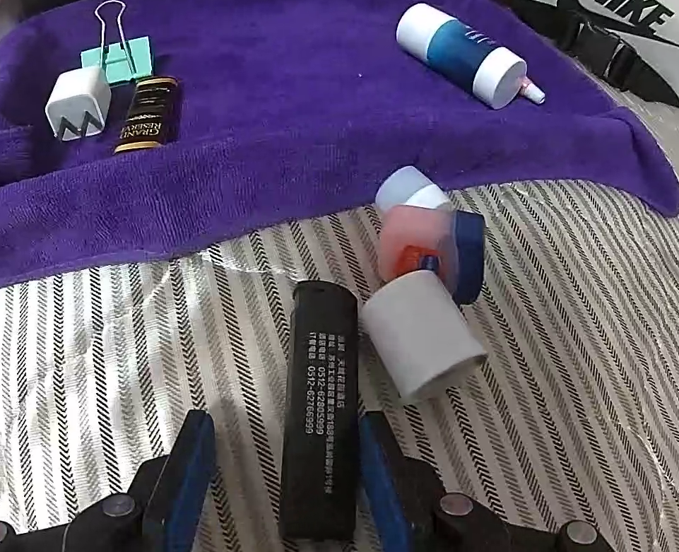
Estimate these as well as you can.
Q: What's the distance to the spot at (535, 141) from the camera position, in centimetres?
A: It's roughly 17.7 centimetres from the lens.
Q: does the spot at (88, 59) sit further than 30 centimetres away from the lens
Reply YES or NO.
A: NO
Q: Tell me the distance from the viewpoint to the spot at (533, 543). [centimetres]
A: 6.9 centimetres, roughly.
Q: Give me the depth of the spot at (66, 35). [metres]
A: Approximately 0.214 metres.
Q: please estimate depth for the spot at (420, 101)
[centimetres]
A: I'd say 21.9 centimetres.
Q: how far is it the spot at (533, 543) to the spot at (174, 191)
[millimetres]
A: Estimated: 142 millimetres.
